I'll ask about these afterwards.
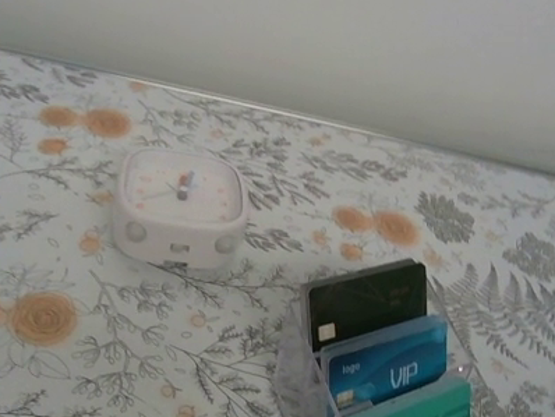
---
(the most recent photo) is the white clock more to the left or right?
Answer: Left.
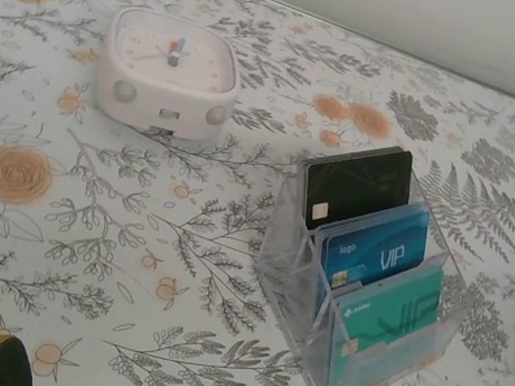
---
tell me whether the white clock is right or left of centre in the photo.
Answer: Left.
